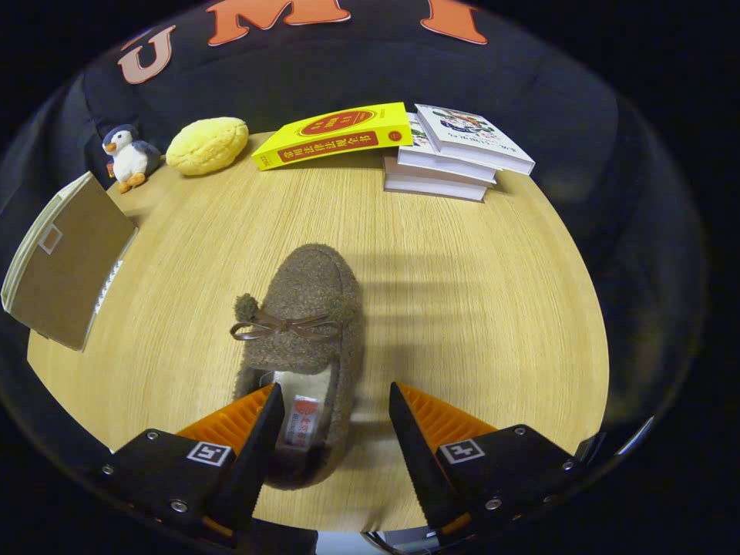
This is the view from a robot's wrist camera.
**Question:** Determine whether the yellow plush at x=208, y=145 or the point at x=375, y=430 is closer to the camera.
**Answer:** The nearer one is the point at x=375, y=430.

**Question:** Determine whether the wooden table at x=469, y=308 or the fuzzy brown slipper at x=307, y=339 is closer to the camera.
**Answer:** The nearer one is the fuzzy brown slipper.

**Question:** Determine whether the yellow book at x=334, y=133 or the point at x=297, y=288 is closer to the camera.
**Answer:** The nearer one is the point at x=297, y=288.

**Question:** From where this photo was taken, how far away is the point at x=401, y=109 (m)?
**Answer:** Close to 0.34 m.

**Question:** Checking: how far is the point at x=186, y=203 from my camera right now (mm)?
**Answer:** Estimated at 336 mm.

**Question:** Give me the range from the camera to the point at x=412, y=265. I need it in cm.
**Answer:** Looks like 27 cm.

